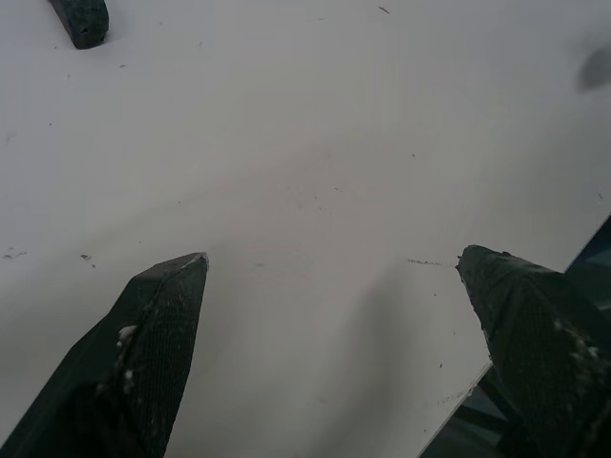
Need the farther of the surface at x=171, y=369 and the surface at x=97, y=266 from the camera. The surface at x=97, y=266.
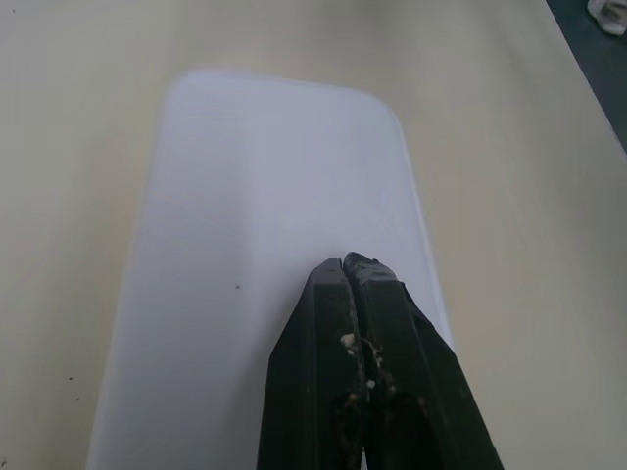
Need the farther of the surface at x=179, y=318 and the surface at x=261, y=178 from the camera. The surface at x=261, y=178.
